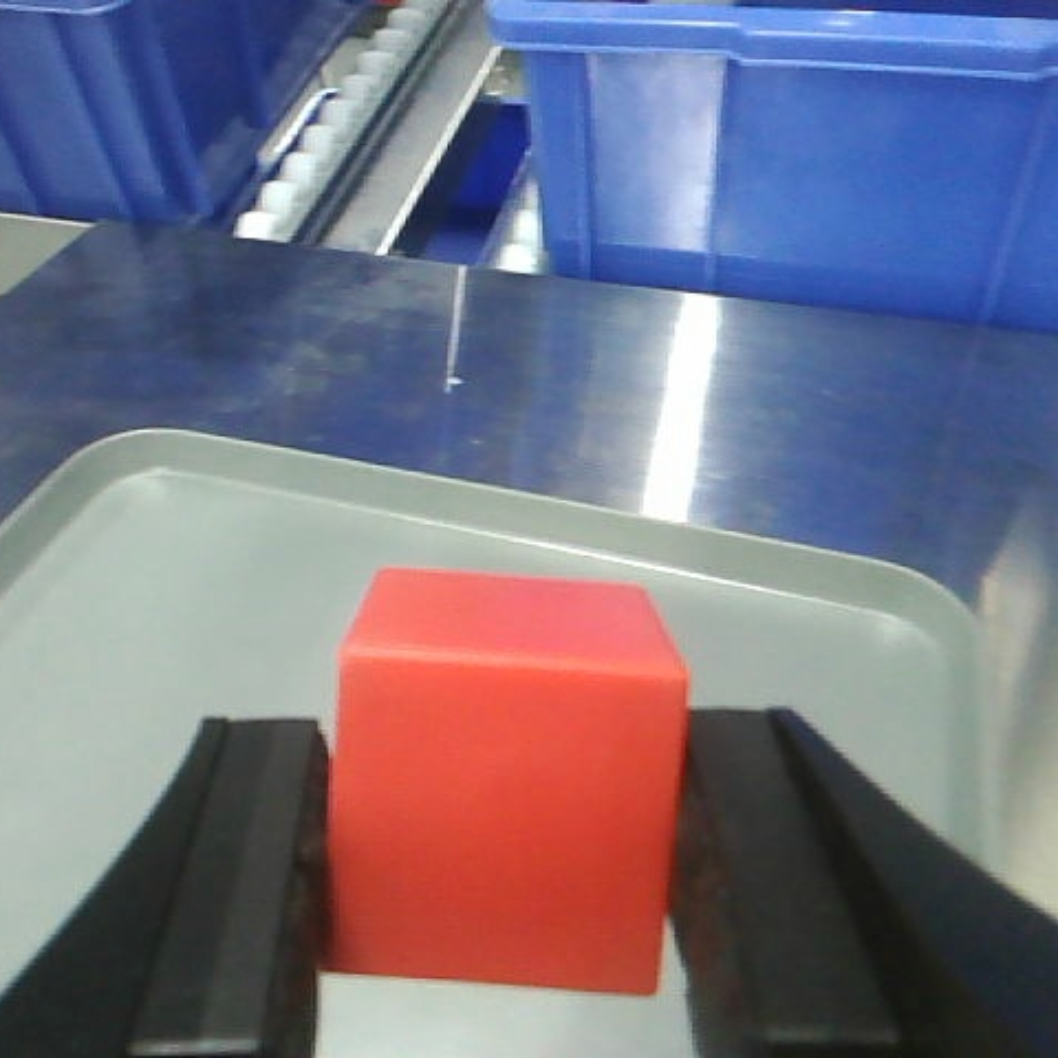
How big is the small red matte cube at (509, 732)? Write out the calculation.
Actual size ≈ 4.2 cm
Edge pixels: (492, 983), (521, 578)
Size in the image = √((521 − 492)² + (983 − 578)²) = 406 px
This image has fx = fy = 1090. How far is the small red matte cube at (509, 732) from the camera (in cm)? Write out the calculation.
Distance = focal length × actual size ÷ size in the image = 1090 × 4.2 ÷ 406 = 11.3 cm
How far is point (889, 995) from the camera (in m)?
0.078
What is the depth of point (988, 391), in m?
0.460
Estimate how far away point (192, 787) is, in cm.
9.8
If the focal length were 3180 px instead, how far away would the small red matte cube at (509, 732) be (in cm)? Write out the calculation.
Distance = focal length × actual size ÷ size in the image = 3180 × 4.2 ÷ 406 = 32.9 cm
